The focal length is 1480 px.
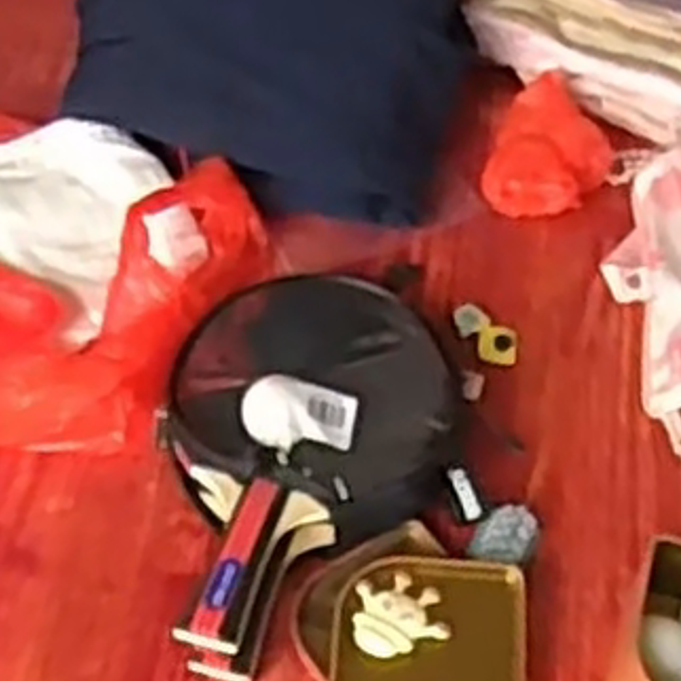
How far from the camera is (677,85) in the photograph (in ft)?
3.287

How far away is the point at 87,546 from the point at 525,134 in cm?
40.8

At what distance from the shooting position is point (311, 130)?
957mm

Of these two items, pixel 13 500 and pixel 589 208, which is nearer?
pixel 13 500

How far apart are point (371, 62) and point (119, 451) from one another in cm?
30.1

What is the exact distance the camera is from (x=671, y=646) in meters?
0.780

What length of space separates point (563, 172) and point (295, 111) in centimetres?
18.0

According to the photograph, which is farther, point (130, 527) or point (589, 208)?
point (589, 208)

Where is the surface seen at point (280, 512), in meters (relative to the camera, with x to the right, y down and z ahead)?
(-0.033, 0.093, 0.796)

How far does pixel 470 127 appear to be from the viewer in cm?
103.0

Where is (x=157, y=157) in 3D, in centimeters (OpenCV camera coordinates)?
(-12.1, -12.1, 97.2)

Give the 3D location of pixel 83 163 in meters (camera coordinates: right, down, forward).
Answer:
(-0.167, -0.115, 0.959)

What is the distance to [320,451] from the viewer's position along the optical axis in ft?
2.642

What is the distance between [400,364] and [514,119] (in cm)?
23.0

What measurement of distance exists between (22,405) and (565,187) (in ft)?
1.239

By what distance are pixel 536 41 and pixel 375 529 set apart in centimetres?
39.6

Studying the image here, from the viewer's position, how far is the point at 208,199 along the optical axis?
934 millimetres

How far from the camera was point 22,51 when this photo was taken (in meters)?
1.061

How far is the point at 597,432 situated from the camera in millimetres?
893

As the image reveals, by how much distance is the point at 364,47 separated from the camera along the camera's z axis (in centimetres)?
95.3
